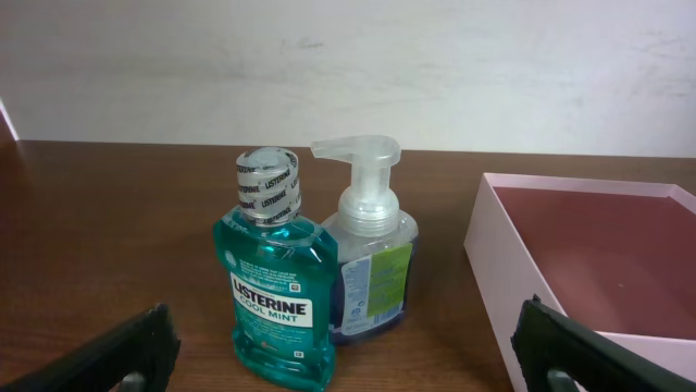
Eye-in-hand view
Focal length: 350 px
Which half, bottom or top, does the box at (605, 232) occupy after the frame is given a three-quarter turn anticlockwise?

Bottom

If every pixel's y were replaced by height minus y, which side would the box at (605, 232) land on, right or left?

Right

